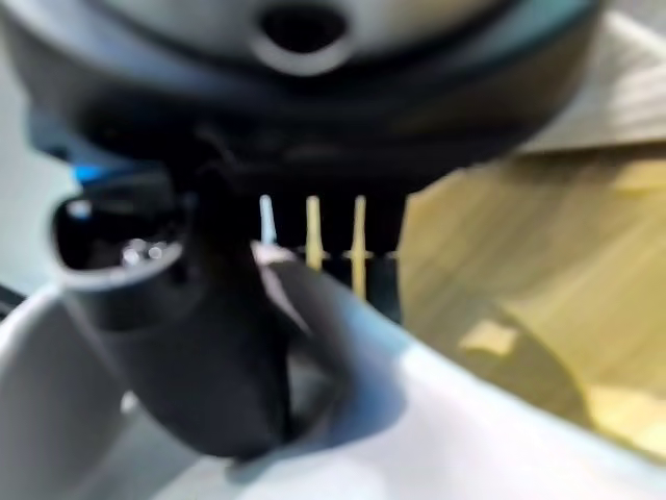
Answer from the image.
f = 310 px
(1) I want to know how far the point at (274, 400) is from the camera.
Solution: The distance from the camera to the point at (274, 400) is 7.7 centimetres.
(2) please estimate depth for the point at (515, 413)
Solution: The z-distance from the camera to the point at (515, 413) is 6.3 centimetres.
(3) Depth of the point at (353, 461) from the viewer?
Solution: The depth of the point at (353, 461) is 7.2 centimetres.
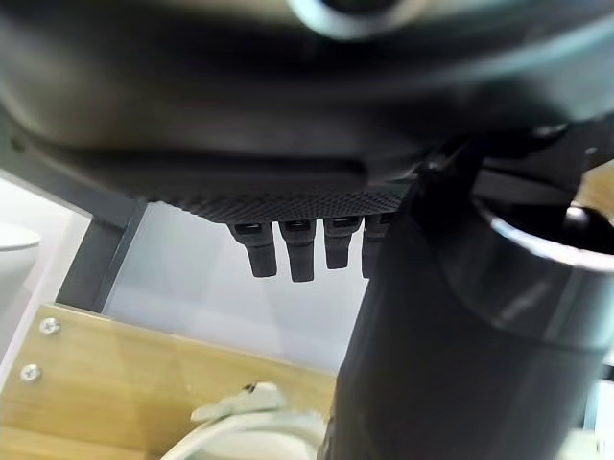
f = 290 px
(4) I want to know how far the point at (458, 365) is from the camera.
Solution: The distance from the camera to the point at (458, 365) is 5.5 centimetres.
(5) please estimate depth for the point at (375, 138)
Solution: The z-distance from the camera to the point at (375, 138) is 5.4 centimetres.
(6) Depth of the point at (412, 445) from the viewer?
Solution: The depth of the point at (412, 445) is 6.3 centimetres.
